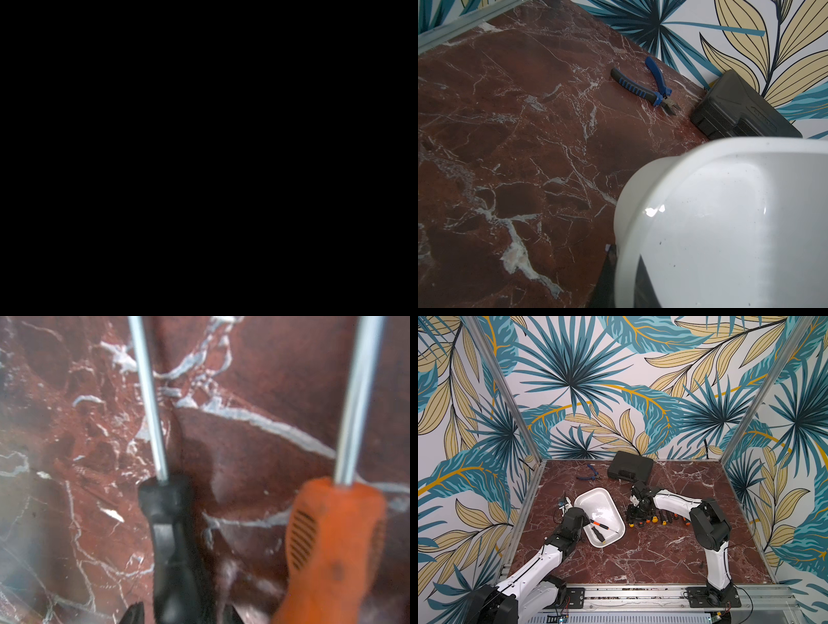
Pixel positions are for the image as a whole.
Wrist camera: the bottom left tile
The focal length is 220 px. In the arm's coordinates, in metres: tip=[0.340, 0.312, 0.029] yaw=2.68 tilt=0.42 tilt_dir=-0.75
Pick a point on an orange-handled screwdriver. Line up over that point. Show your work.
Orange-handled screwdriver: pixel (332, 555)
Going straight down, the gripper lands at: (181, 616)
Offset right in the picture ≈ 0.044 m
Offset up in the picture ≈ 0.046 m
Picture right, in the arm's axes = (cos(yaw), sin(yaw)) = (cos(2.68), sin(2.68)) = (-0.895, 0.445)
Picture up, in the arm's axes = (-sin(yaw), cos(yaw)) = (-0.445, -0.895)
Move = offset right × picture right + offset up × picture up = 0.044 × (-0.895, 0.445) + 0.046 × (-0.445, -0.895) = (-0.060, -0.022) m
Target = tip + move = (0.340, 0.312) + (-0.060, -0.022) = (0.280, 0.290) m
Distance to move = √((-0.060)² + (-0.022)²) = 0.064 m
Lined up to begin with (within 0.02 m)? 0.064 ≥ 0.02, so no
